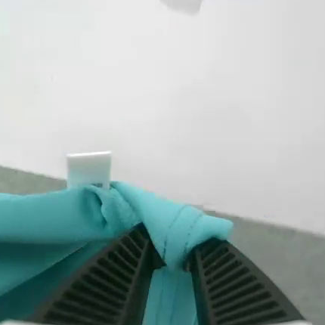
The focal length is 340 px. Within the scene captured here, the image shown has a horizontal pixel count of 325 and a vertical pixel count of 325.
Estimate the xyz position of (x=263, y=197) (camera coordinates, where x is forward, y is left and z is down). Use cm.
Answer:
(63.2, -19.2, 6.7)

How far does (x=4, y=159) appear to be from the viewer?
651mm

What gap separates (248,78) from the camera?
525 millimetres

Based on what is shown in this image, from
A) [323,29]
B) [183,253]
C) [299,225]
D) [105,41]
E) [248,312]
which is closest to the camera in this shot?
[248,312]

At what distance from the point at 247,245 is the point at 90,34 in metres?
0.43

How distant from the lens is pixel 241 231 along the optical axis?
0.62 m

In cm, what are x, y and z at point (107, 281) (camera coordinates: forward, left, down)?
(9.9, 1.6, 3.4)

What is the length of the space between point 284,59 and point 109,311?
1.635ft

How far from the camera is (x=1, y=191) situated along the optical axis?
0.60 metres

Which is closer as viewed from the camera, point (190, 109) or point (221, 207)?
point (190, 109)

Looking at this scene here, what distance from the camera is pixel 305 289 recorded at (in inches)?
20.83

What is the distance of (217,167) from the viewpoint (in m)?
0.61

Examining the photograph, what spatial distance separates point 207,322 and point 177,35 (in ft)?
1.59

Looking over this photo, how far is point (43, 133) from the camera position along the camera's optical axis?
621 mm

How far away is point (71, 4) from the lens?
51.3 centimetres

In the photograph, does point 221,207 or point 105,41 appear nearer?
point 105,41

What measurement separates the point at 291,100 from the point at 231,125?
0.342 feet

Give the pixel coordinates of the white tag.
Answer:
(89, 169)
